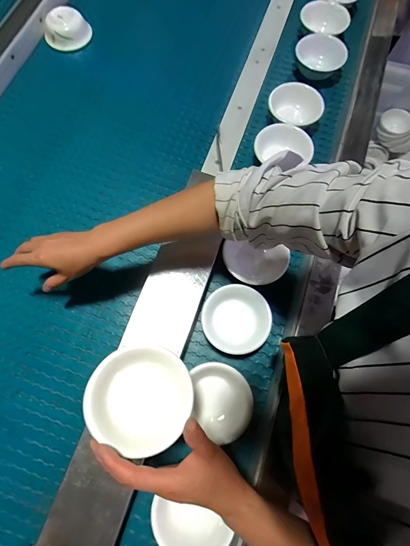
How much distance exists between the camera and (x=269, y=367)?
1.493 ft

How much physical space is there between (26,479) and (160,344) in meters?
0.286

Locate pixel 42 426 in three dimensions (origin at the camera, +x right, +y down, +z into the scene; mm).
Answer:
(-263, 250, 409)

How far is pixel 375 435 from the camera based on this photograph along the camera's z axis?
0.683ft

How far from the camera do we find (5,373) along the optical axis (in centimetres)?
42.9

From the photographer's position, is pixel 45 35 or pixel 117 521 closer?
pixel 117 521

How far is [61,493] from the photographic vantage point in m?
0.339

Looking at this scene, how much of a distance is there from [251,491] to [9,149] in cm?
74.6

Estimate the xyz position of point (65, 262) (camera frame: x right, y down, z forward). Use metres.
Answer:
(-0.193, -0.013, 0.365)

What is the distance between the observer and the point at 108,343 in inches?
17.96

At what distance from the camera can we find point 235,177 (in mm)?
339

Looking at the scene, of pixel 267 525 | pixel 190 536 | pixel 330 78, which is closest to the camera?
pixel 267 525

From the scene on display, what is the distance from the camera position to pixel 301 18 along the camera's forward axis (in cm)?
65.9

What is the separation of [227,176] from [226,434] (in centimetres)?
36.1

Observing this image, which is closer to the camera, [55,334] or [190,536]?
[190,536]

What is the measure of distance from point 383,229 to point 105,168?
0.535m

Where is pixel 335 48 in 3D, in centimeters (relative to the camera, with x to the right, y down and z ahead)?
(28.9, -49.7, 64.0)

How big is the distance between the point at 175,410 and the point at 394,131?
1214 millimetres

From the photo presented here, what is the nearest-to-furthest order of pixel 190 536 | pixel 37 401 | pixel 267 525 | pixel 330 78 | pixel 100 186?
pixel 267 525 < pixel 190 536 < pixel 37 401 < pixel 100 186 < pixel 330 78

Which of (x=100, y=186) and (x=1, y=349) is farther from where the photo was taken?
(x=100, y=186)

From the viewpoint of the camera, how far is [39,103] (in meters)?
0.617

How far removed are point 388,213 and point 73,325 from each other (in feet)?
1.547

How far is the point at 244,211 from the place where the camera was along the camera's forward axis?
1.072ft
